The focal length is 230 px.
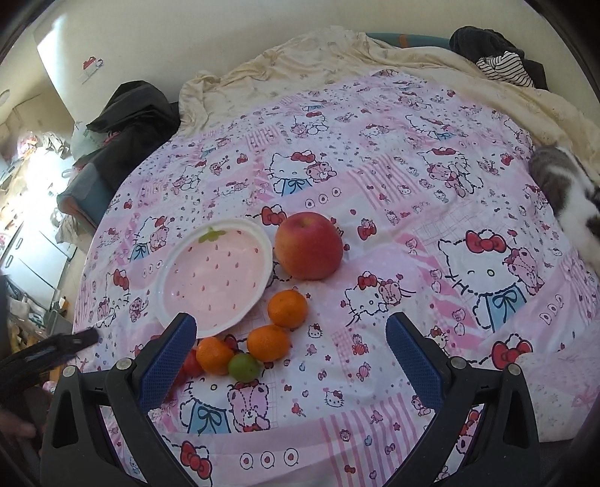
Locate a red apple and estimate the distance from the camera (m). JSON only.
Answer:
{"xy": [309, 251], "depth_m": 0.250}

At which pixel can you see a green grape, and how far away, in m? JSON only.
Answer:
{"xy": [244, 366], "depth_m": 0.206}

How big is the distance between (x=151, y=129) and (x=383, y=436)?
136.1 centimetres

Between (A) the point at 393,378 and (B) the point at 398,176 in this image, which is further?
(B) the point at 398,176

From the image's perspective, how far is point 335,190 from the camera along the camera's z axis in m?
0.341

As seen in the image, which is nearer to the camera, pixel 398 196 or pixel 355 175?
pixel 398 196

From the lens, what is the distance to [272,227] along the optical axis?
34.7cm

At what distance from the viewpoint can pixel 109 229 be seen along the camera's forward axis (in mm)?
441

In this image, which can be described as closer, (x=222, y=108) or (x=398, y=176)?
(x=398, y=176)

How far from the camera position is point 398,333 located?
94mm

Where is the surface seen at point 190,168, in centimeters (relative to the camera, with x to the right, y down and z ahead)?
(-27.3, -22.1, 56.2)

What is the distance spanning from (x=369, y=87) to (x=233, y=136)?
482 mm

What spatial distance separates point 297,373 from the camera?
7.96 inches

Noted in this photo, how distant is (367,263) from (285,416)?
18.8 centimetres

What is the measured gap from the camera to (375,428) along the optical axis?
0.140m

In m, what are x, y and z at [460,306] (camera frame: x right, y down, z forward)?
(0.170, 0.058, 0.179)

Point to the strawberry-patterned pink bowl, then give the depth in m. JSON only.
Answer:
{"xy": [215, 277], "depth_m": 0.331}

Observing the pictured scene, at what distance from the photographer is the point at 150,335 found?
0.273 metres

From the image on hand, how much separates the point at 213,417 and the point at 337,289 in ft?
0.659

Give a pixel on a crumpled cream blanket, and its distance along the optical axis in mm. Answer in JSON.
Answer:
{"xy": [300, 63], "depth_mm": 989}

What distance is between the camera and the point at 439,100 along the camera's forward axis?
0.457 m
